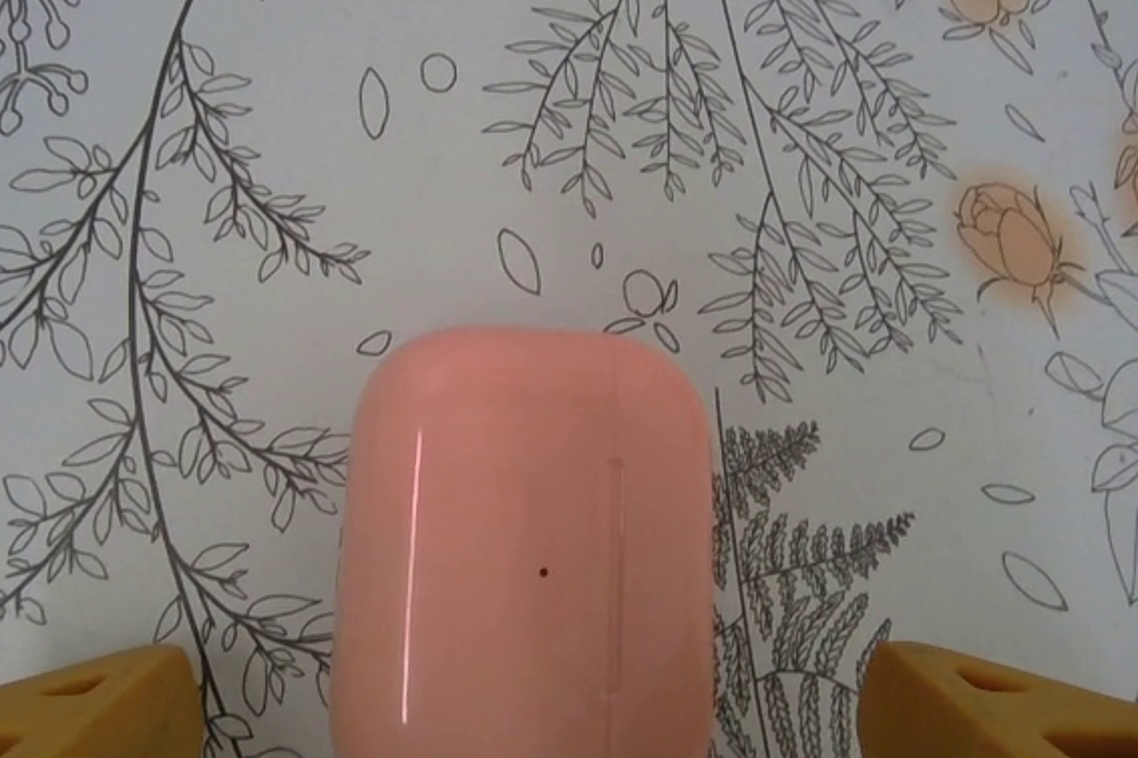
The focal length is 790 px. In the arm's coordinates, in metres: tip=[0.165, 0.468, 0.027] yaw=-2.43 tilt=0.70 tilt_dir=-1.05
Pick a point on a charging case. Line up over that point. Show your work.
Charging case: pixel (523, 590)
Where the gripper would land: (529, 685)
Gap right in the image ~ -0.001 m
Gap up in the image ~ 0.011 m
Image right, in the arm's axes = (cos(yaw), sin(yaw)) = (cos(-2.43), sin(-2.43)) = (-0.757, -0.653)
Image up, in the arm's axes = (-sin(yaw), cos(yaw)) = (0.653, -0.757)
Move = gap right * image right + gap up * image up = -0.001 * (-0.757, -0.653) + 0.011 * (0.653, -0.757) = (0.008, -0.008) m
New position = tip + move = (0.165, 0.468) + (0.008, -0.008) = (0.173, 0.460) m
Distance to move = sqrt(0.008**2 + (-0.008)**2) = 0.011 m
Lined up already (within 0.02 m)? 0.011 < 0.02, so yes
